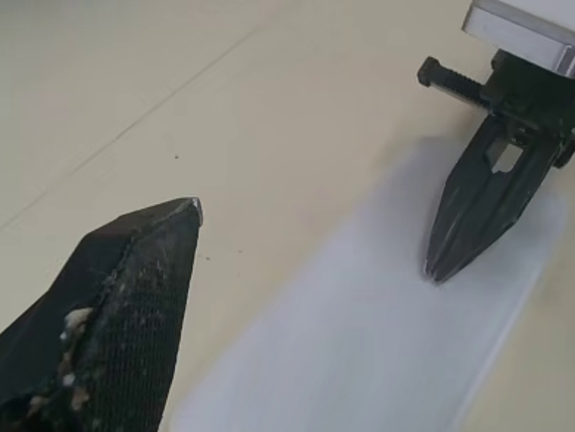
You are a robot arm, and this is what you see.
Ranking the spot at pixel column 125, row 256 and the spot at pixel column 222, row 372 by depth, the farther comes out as the spot at pixel column 222, row 372.
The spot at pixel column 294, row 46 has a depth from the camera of 16 in.
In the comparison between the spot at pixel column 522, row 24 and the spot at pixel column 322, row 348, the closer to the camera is the spot at pixel column 522, row 24.
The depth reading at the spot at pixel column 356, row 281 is 11 in.
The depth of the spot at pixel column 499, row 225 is 9 in.
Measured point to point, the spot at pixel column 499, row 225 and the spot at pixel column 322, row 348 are 4 in apart.
